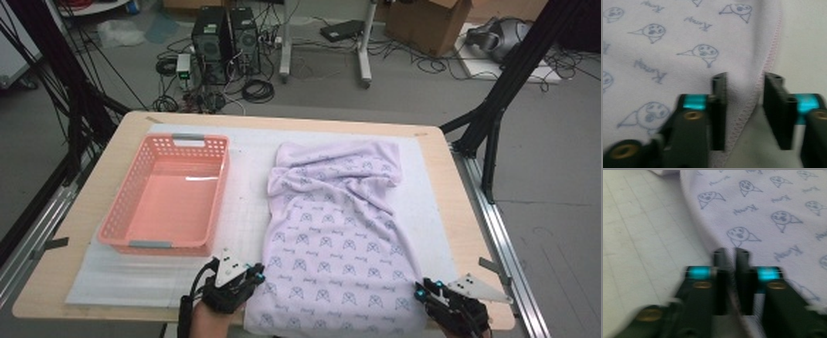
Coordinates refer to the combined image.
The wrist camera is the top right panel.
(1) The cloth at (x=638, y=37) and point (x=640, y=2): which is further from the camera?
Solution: Point (x=640, y=2)
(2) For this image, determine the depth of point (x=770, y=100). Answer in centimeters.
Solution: 8.4cm
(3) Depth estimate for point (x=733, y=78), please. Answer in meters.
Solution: 0.103m
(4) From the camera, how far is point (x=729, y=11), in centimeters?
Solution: 15.3cm
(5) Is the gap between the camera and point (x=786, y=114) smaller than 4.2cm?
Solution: Nope
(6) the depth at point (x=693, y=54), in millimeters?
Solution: 125mm
